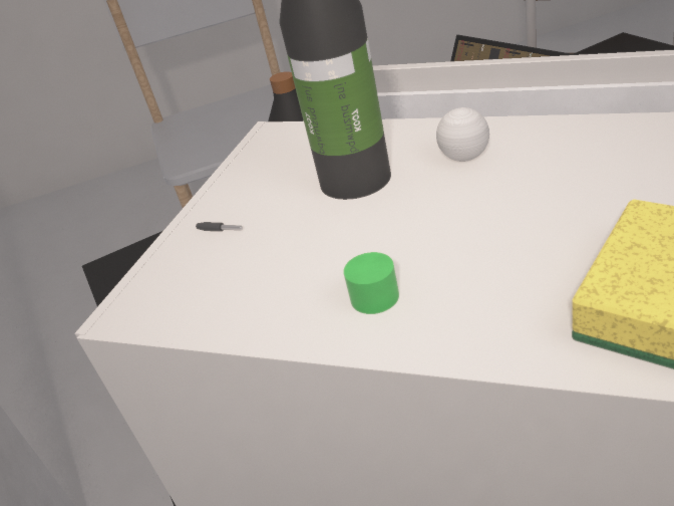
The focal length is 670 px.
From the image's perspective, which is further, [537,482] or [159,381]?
[159,381]

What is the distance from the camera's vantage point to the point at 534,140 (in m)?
0.55

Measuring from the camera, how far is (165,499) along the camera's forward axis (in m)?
1.50

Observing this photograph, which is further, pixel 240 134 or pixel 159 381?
pixel 240 134

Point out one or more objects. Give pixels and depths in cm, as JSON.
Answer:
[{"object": "sponge", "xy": [661, 285], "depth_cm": 34.7}, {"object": "cap", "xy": [371, 282], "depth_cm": 40.7}, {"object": "plug", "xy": [217, 226], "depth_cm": 53.1}, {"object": "ball", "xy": [462, 134], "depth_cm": 51.9}]

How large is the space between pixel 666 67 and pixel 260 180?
0.42 meters

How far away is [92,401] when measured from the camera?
180.1 cm

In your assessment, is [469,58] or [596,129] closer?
[596,129]

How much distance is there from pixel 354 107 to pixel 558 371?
0.794ft

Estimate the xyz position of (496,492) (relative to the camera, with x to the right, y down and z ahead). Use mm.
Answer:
(101, 151, 420)

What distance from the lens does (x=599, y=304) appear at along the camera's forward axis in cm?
34.6

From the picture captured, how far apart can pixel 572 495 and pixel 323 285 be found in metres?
0.20

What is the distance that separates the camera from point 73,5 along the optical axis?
252.6 centimetres

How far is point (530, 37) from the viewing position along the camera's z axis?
1.86 meters

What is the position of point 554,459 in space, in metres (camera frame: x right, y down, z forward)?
(0.125, 0.118, 0.382)

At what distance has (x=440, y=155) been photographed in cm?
56.4

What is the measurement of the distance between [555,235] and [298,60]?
0.22 m

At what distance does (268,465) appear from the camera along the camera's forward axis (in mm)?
488
